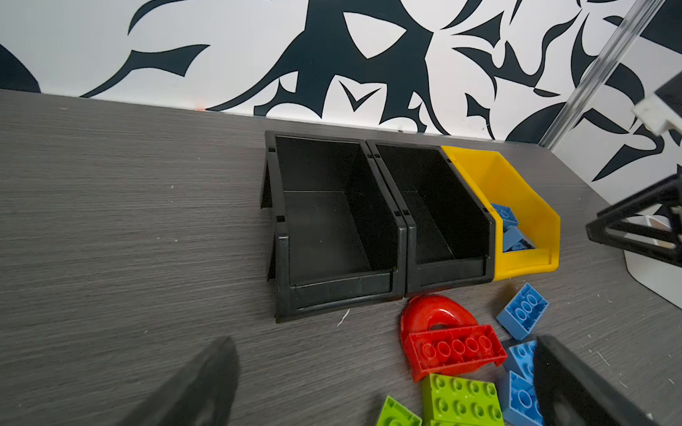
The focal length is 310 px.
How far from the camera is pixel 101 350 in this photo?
258 mm

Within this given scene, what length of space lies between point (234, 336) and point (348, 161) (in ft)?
0.71

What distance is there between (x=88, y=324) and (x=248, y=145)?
0.26m

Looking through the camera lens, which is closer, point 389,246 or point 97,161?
point 389,246

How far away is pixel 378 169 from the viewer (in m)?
0.35

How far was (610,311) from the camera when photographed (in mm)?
400

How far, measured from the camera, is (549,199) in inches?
23.03

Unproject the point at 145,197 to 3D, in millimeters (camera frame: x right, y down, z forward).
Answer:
(-206, -18, 358)

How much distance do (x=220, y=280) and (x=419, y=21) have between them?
19.10 inches

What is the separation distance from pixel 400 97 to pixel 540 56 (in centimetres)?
33.8

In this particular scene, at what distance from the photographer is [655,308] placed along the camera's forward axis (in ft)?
1.40

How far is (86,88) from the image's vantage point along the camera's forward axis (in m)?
0.46

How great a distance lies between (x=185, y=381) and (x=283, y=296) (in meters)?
0.19

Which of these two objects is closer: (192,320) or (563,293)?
(192,320)

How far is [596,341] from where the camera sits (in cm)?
36.0

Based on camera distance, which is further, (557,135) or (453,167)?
(557,135)

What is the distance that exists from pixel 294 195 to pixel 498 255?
0.26 meters

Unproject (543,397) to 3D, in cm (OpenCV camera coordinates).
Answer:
(5.9, 5.0, 8.6)

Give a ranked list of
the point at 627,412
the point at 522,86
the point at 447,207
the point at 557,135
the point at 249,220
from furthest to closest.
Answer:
the point at 557,135 → the point at 522,86 → the point at 447,207 → the point at 249,220 → the point at 627,412

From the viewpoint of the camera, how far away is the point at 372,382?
0.28m

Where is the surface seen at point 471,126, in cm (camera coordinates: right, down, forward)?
(31.3, -19.3, 68.2)

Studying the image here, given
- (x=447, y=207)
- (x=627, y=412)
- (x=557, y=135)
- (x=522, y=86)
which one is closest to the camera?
(x=627, y=412)

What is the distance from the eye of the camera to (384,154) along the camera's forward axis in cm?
40.7
